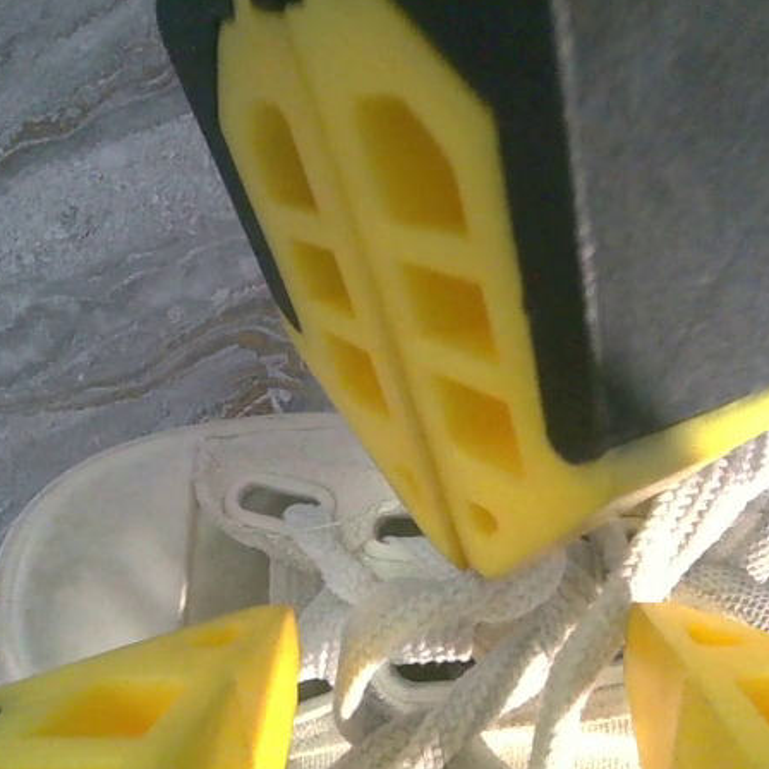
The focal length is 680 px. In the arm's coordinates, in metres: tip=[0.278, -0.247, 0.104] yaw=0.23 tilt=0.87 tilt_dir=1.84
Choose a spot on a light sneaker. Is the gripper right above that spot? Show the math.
Light sneaker: pixel (297, 536)
Going straight down, the gripper lands at: (464, 646)
Error right in the image ~ -0.032 m
Error up in the image ~ 0.020 m
Image right, in the arm's axes = (cos(yaw), sin(yaw)) = (cos(0.23), sin(0.23)) = (0.974, 0.228)
Image up, in the arm's axes = (-sin(yaw), cos(yaw)) = (-0.228, 0.974)
Move = error right * image right + error up * image up = -0.032 * (0.974, 0.228) + 0.020 * (-0.228, 0.974) = (-0.036, 0.012) m
Target = tip + move = (0.278, -0.247) + (-0.036, 0.012) = (0.242, -0.235) m
Length of the move = sqrt((-0.036)**2 + 0.012**2) = 0.038 m
Lined up (within 0.02 m)? 0.038 >= 0.02, so no
